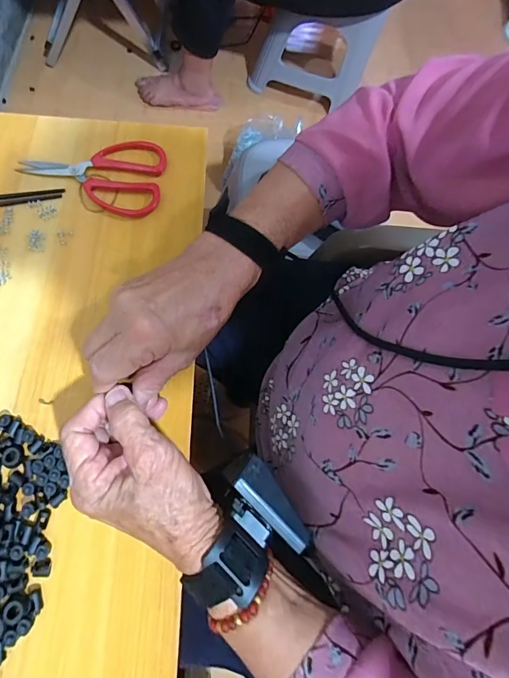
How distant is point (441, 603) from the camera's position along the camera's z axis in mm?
247

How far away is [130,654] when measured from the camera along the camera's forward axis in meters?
0.32

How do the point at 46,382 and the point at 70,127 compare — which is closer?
the point at 46,382

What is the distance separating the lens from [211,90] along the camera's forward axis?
1.04 meters

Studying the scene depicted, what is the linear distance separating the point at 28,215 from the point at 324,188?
0.988 feet

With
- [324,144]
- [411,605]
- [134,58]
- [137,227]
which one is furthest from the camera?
[134,58]

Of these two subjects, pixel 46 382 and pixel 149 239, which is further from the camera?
pixel 149 239

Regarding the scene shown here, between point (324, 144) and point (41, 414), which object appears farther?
point (41, 414)

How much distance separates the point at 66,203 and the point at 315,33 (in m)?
1.30

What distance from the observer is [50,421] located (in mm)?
335

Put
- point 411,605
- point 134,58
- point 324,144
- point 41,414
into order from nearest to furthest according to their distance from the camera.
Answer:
1. point 411,605
2. point 324,144
3. point 41,414
4. point 134,58

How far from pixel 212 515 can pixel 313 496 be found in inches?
3.95

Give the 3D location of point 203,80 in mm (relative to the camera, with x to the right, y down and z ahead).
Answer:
(-150, -749, 1001)

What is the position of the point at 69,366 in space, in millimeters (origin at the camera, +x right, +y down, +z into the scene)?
(-175, 23, 348)

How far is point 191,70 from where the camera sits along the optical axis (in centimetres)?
95.8

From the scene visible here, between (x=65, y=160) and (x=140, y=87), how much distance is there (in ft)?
2.67

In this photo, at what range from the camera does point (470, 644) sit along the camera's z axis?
0.23 m

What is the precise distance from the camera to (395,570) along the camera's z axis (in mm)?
277

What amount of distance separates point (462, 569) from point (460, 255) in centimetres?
17.7

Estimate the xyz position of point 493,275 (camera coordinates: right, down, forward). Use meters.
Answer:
(0.133, -0.042, 0.255)

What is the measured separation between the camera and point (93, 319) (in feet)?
1.18

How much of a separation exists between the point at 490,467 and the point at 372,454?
0.08 meters

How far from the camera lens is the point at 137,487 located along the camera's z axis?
266 mm
